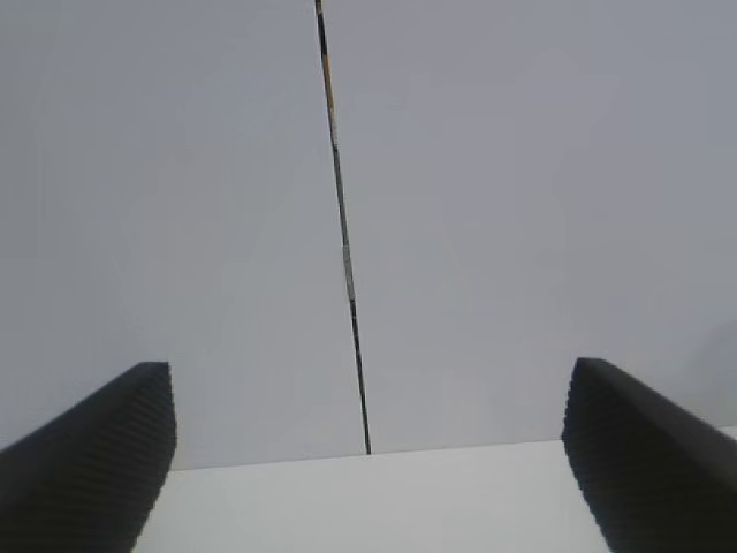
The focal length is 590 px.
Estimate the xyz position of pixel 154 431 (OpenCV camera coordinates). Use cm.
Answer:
(-4.2, 3.2, 11.2)

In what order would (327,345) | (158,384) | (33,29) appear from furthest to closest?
(327,345) → (33,29) → (158,384)

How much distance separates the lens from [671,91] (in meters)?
0.390

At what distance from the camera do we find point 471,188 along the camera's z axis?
1.348 ft

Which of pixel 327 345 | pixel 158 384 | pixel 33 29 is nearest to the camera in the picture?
pixel 158 384

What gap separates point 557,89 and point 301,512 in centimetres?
34.9

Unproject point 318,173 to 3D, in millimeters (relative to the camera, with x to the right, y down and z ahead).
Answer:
(-40, -60, 411)

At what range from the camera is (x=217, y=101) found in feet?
1.288

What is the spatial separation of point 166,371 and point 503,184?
12.86 inches

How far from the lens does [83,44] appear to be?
1.248 feet

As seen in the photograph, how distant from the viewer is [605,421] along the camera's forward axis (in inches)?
4.14

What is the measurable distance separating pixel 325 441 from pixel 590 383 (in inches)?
15.89

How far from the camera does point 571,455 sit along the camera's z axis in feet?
0.396

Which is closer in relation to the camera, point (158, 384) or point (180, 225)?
point (158, 384)

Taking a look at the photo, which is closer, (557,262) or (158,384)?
(158,384)

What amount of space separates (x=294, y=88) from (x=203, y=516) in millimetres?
318

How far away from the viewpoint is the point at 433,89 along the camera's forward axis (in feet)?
1.280

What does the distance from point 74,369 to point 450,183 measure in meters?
0.321

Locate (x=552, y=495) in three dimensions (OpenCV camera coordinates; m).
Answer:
(0.131, 0.174, 0.444)

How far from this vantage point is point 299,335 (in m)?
0.452

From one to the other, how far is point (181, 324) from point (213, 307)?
29mm

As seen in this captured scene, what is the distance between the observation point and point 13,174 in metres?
0.407
